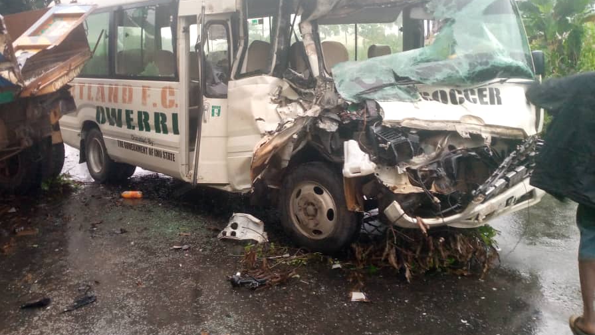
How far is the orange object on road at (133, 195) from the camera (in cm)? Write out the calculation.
Opposite edges: (120, 195), (142, 194)
Actual size ≈ 29.0 cm
Size in the image = √((142 - 120)² + (195 - 194)²) = 22 px
Focal length ≈ 520 px
Distance from the camera = focal length · actual size / size in the image = 520 · 29.0 / 22 = 685.5 cm
